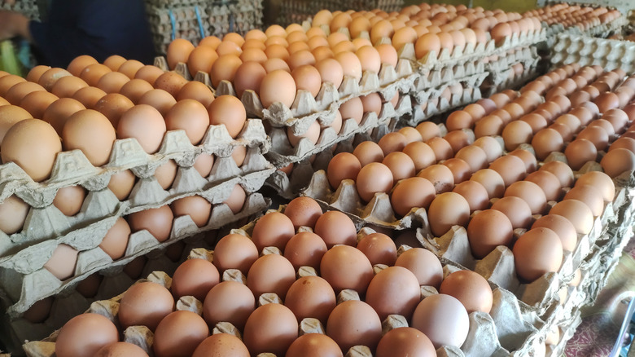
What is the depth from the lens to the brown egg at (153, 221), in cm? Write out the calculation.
Edges: (127, 221), (173, 221)
Actual size across the view ≈ 5.1 cm
Size in pixels = 173 - 127 = 46 px
Focal length ≈ 440 px
Depth = focal length × actual size / size in pixels = 440 × 5.1 / 46 = 48.8 cm
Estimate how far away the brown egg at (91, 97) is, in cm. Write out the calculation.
Edges: (101, 89), (85, 106)
Actual size across the view ≈ 2.8 cm
Size in pixels = √((101 - 85)² + (106 - 89)²) = 23 px
Depth = focal length × actual size / size in pixels = 440 × 2.8 / 23 = 53.6 cm
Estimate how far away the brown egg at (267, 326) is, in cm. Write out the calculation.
Edges: (243, 330), (298, 330)
Actual size across the view ≈ 4.1 cm
Size in pixels = 298 - 243 = 55 px
Depth = focal length × actual size / size in pixels = 440 × 4.1 / 55 = 32.8 cm
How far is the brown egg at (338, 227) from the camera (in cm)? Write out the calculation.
Edges: (313, 230), (356, 230)
Actual size across the view ≈ 4.4 cm
Size in pixels = 356 - 313 = 43 px
Depth = focal length × actual size / size in pixels = 440 × 4.4 / 43 = 45.0 cm
